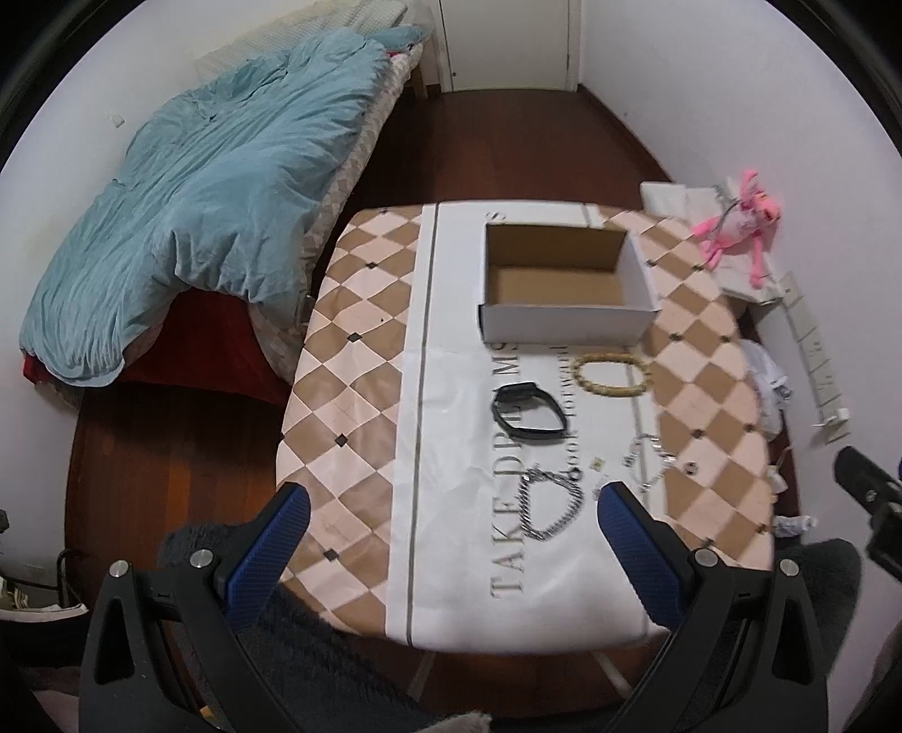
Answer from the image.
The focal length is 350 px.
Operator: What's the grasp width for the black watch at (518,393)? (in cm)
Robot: 7.2 centimeters
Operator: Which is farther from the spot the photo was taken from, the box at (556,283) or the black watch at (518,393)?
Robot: The box
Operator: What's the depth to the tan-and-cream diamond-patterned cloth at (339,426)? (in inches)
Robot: 14.1 inches
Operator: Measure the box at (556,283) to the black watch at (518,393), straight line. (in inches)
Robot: 6.4 inches
